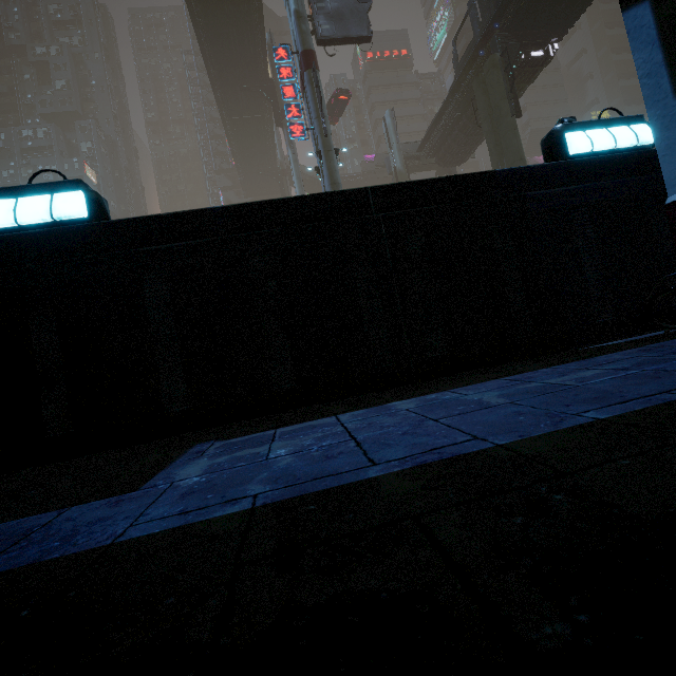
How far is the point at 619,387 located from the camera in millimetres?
1619

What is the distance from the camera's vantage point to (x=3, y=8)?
55094mm

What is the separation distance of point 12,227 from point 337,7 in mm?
24425

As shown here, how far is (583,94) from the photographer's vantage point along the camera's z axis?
258ft

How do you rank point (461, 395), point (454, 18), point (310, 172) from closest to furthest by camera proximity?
point (461, 395), point (310, 172), point (454, 18)

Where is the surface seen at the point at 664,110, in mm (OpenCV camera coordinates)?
(2654, -1848, 2744)

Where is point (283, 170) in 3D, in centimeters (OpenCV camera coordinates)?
(-783, -2408, 4862)

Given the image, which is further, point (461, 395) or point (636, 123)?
point (636, 123)

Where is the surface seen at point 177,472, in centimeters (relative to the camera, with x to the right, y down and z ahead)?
(-79, 67, 167)

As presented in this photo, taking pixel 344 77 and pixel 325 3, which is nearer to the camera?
pixel 325 3

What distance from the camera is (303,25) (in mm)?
17484

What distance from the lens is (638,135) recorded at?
12.3 feet

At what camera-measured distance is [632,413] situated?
4.00 ft

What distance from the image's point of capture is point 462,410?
1.78 metres

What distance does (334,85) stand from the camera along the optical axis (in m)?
59.1

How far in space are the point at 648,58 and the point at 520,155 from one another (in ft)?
62.4

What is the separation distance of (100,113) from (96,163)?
35.7ft

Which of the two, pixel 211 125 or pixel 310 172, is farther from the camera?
pixel 211 125

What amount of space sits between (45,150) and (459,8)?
80347 millimetres

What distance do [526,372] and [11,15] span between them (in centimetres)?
9255

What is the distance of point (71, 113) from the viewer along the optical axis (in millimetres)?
55781

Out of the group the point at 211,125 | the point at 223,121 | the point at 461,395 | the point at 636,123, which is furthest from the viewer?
the point at 211,125

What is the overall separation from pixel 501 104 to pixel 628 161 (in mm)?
19459
